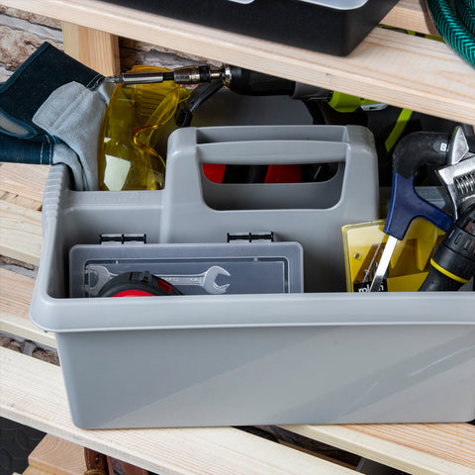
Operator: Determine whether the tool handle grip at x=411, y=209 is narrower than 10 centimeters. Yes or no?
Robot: yes
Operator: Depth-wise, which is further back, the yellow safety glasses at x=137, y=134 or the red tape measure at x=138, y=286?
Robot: The yellow safety glasses lies farther out.
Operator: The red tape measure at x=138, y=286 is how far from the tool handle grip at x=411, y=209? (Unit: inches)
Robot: roughly 10.4 inches
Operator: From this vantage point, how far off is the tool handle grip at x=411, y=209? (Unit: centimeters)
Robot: Looks like 98.8 centimeters.
